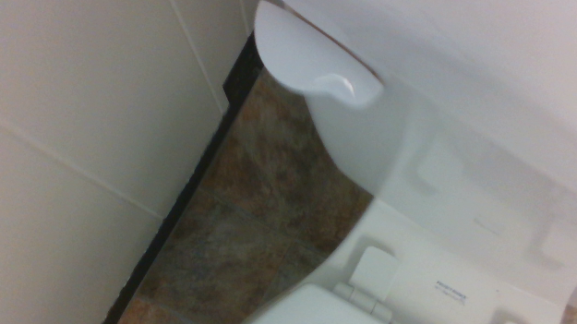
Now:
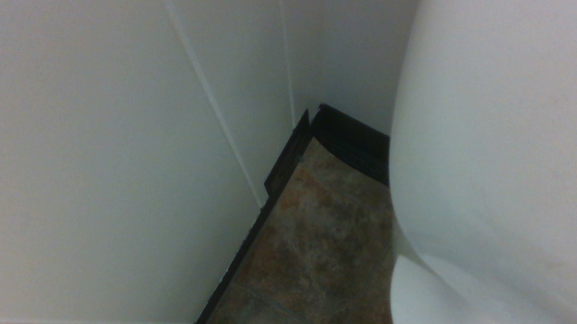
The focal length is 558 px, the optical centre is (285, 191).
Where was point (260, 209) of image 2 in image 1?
[222, 115]
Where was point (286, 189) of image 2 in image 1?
[248, 106]
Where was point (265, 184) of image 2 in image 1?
[224, 87]
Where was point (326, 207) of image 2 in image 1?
[285, 122]
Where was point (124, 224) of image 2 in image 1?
[88, 73]
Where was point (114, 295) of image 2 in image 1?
[84, 145]
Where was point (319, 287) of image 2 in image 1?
[279, 193]
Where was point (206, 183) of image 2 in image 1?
[163, 62]
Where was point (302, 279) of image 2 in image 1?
[264, 186]
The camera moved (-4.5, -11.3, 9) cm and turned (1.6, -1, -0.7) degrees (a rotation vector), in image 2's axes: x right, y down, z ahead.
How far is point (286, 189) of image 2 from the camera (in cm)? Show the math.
In image 1: (248, 106)
Lens distortion: small
Corrected for the turn = (248, 106) rotated by (-1.6, 1, 0.7) degrees = (259, 122)
Disparity in y = 122 - 189 = -67 px
Pixels from centre = 122 - 191 = -69 px
Depth = (focal length * move down - pixels from centre * move ahead) / disparity = (558 * (-11.3) - (-69) * 9) / (-67) = (-6305.4 - (-621)) / (-67) = -5684.4 / (-67) = 84.8 cm
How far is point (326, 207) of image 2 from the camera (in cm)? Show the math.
In image 1: (285, 122)
Lens distortion: small
Corrected for the turn = (285, 122) rotated by (-1.6, 1, 0.7) degrees = (295, 138)
Disparity in y = 138 - 207 = -69 px
Pixels from centre = 138 - 191 = -53 px
Depth = (focal length * move down - pixels from centre * move ahead) / disparity = (558 * (-11.3) - (-53) * 9) / (-69) = (-6305.4 - (-477)) / (-69) = -5828.4 / (-69) = 84.5 cm
